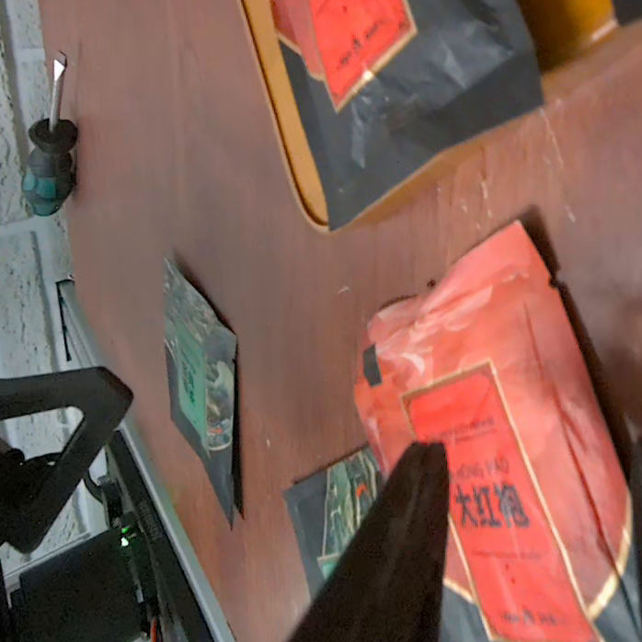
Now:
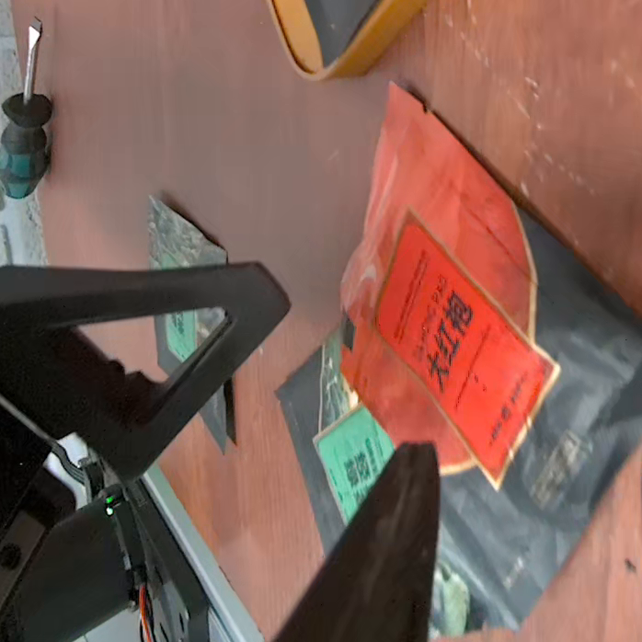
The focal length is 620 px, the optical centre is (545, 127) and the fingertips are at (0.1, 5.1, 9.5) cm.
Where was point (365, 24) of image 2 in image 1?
[373, 203]
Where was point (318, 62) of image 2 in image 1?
[325, 216]
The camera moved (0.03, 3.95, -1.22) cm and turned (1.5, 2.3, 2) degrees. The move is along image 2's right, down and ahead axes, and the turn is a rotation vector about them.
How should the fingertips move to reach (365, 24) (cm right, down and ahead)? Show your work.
Same point in image 1: (373, 203)
Lens distortion: small
With the camera's turn undone = (373, 203) rotated by (-1.5, -2.3, -2) degrees = (348, 227)
Disparity in y = 227 - 24 = 203 px
Pixels from centre = 227 - 127 = 100 px
Depth = (focal length · move down - pixels from centre · move ahead) / disparity = (620 · 3.95 - 100 · (-1.22)) / 203 = (2449 - (-122)) / 203 = 2571 / 203 = 12.7 cm
Right of the camera = (x - centre x) · depth / focal length = (365 - 545) · 12.7 / 620 = -3.7 cm
Down from the camera = (y - centre y) · depth / focal length = (24 - 127) · 12.7 / 620 = -2.1 cm
Offset = (right, down, depth) - fingertips = (-3.7, -2.1, 12.7) - (0.1, 5.1, 9.5) = (-3.8, -7.2, 3.2) cm
Would closing now pinch that exact spot? no
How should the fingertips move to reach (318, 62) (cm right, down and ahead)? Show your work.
Same point in image 1: (325, 216)
Lens distortion: small
With the camera's turn undone = (325, 216) rotated by (-1.5, -2.3, -2) degrees = (299, 242)
Disparity in y = 242 - 62 = 180 px
Pixels from centre = 242 - 127 = 115 px
Depth = (focal length · move down - pixels from centre · move ahead) / disparity = (620 · 3.95 - 115 · (-1.22)) / 180 = (2449 - (-140.3)) / 180 = 2589.3 / 180 = 14.4 cm
Right of the camera = (x - centre x) · depth / focal length = (318 - 545) · 14.4 / 620 = -5.3 cm
Down from the camera = (y - centre y) · depth / focal length = (62 - 127) · 14.4 / 620 = -1.5 cm
Offset = (right, down, depth) - fingertips = (-5.3, -1.5, 14.4) - (0.1, 5.1, 9.5) = (-5.4, -6.6, 4.9) cm
Would closing now pinch that exact spot? no
